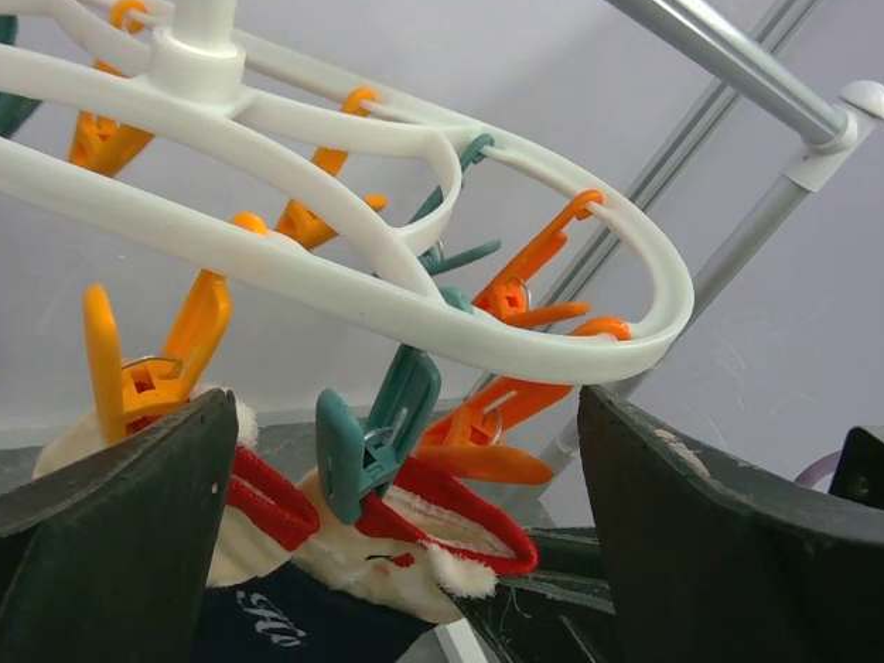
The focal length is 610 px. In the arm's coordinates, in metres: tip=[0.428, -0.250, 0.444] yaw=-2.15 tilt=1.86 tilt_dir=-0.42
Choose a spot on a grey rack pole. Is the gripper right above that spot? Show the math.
Grey rack pole: at (764, 75)
Spot straight below the gripper: (406, 402)
Error right in the picture: about 0.123 m
Error up in the picture: about 0.179 m
Picture right, in the arm's axes = (cos(yaw), sin(yaw)) = (cos(-2.15), sin(-2.15)) = (-0.547, -0.837)
Picture up, in the arm's axes = (-sin(yaw), cos(yaw)) = (0.837, -0.547)
Move = error right * picture right + error up * picture up = 0.123 * (-0.547, -0.837) + 0.179 * (0.837, -0.547) = (0.083, -0.201) m
New position = tip + move = (0.428, -0.250) + (0.083, -0.201) = (0.511, -0.451) m
Length of the move = sqrt(0.083^2 + (-0.201)^2) = 0.217 m
Lined up (within 0.02 m)? 0.217 >= 0.02, so no
